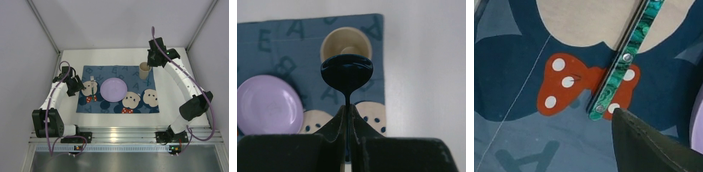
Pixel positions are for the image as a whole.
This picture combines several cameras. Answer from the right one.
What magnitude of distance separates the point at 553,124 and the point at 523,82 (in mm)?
46

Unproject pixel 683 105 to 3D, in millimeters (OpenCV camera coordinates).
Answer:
(77, 16, 291)

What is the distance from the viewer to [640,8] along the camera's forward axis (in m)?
0.231

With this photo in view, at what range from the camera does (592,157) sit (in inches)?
11.44

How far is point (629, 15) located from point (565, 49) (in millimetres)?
49

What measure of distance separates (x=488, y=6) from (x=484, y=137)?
0.103 metres

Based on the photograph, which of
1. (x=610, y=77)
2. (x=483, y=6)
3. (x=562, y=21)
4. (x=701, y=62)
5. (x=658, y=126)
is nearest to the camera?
(x=483, y=6)

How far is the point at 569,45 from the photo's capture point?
0.232 m

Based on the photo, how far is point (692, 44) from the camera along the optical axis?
26.2 cm

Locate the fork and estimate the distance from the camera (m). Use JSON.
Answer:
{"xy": [644, 29], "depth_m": 0.235}

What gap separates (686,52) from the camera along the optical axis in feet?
0.868

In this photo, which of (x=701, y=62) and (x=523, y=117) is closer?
(x=523, y=117)

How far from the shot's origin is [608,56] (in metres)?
0.246

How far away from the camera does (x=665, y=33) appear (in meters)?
0.250

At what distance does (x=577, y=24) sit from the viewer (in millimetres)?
226

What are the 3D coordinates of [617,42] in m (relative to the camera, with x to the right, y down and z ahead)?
(0.020, -0.031, 0.243)

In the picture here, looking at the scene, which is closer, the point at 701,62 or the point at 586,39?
the point at 586,39

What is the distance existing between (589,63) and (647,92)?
58 mm
